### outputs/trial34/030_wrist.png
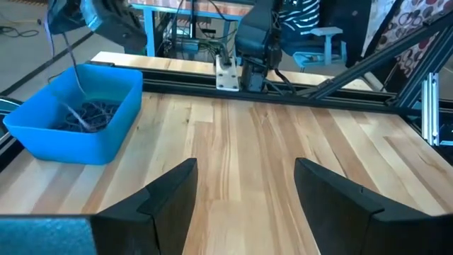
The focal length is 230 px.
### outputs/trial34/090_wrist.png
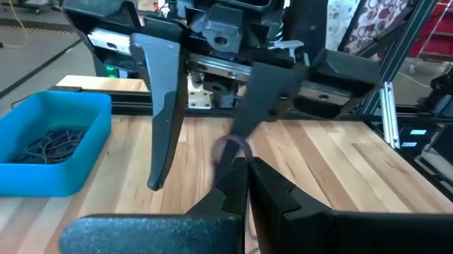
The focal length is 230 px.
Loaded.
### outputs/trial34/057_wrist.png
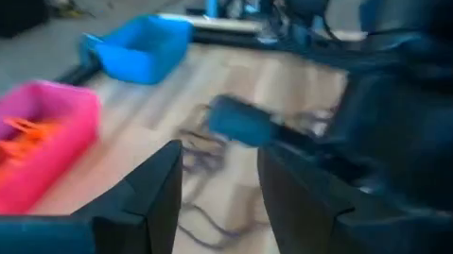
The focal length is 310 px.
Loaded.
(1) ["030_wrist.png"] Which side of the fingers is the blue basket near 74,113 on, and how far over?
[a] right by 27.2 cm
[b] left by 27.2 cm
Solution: b
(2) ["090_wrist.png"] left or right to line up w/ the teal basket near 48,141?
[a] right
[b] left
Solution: b
